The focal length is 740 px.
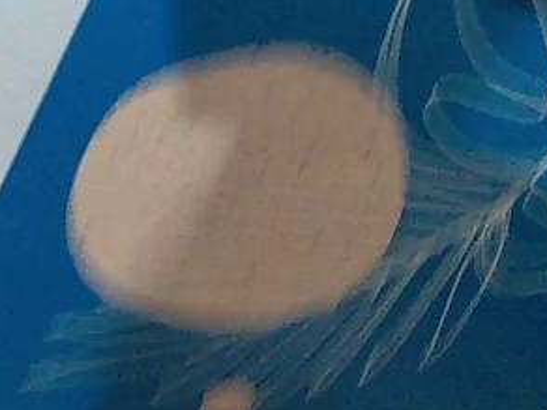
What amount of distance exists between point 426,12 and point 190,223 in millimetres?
147

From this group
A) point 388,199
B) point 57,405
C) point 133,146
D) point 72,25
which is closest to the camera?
point 72,25

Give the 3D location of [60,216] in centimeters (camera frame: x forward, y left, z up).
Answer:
(35.9, 10.5, -0.5)

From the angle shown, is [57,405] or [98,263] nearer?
[98,263]

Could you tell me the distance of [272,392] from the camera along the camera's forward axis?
46.6cm

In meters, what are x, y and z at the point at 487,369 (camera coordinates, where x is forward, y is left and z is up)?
(0.488, -0.141, -0.109)

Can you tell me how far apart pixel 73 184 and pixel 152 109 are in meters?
0.06

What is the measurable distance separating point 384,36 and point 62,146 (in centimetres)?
15.1

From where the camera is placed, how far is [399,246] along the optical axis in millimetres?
408

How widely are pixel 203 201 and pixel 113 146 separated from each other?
54 millimetres

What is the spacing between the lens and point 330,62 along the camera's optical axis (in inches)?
13.27

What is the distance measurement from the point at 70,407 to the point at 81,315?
8.2cm

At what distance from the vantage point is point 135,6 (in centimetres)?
30.7

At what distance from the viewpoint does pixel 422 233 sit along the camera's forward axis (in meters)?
0.41

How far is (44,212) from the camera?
35.6cm

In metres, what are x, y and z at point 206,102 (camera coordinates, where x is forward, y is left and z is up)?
(0.337, 0.030, 0.046)

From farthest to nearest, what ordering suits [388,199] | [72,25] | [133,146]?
[388,199] → [133,146] → [72,25]

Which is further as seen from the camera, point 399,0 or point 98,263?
point 98,263

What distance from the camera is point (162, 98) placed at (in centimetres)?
33.2

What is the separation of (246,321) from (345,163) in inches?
4.47

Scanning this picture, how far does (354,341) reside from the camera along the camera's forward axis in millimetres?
449

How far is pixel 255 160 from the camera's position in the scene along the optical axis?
0.36 metres
